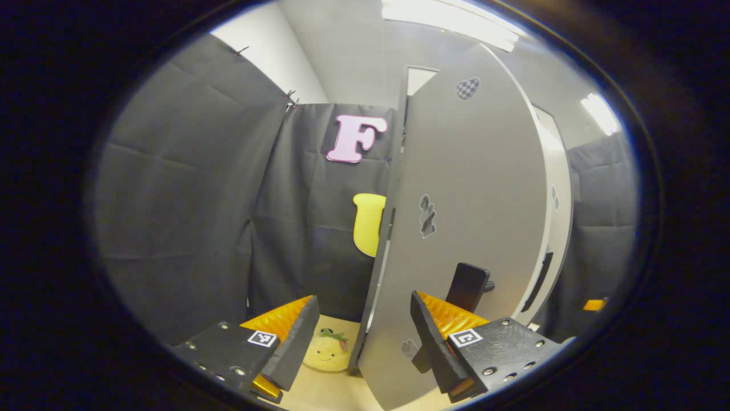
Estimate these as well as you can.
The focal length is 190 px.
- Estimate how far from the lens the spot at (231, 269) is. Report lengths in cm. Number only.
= 63.2
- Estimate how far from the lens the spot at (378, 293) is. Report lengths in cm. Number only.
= 32.3
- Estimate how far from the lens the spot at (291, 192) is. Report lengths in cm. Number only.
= 85.8
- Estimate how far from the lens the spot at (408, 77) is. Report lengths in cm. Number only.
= 35.2
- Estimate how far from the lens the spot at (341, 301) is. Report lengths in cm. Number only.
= 82.6
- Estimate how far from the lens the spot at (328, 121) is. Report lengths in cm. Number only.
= 92.3
